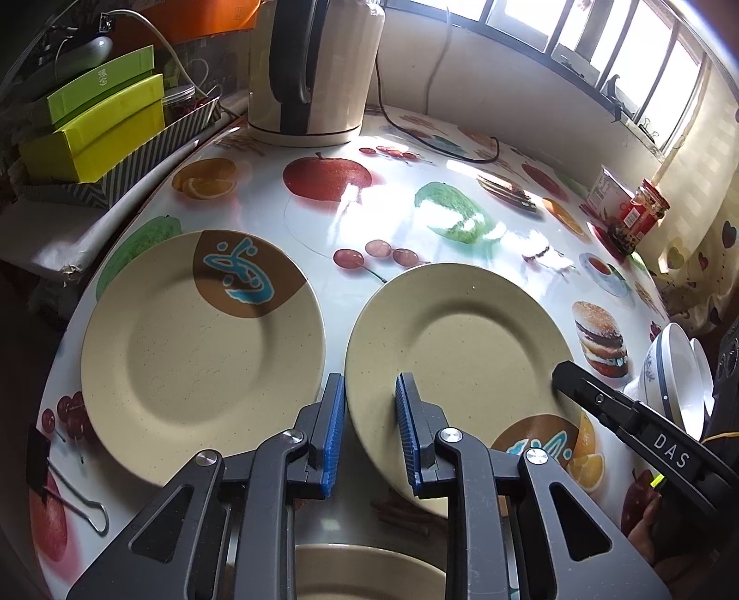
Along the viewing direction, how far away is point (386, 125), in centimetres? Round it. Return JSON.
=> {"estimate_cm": 34}
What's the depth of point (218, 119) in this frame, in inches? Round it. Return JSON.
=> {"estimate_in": 12}
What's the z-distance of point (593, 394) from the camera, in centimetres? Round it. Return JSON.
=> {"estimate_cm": 11}
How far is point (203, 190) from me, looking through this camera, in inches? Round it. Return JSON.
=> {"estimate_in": 8}
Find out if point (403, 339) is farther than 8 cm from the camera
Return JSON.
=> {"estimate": true}
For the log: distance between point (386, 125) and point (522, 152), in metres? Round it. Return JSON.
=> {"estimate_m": 0.30}
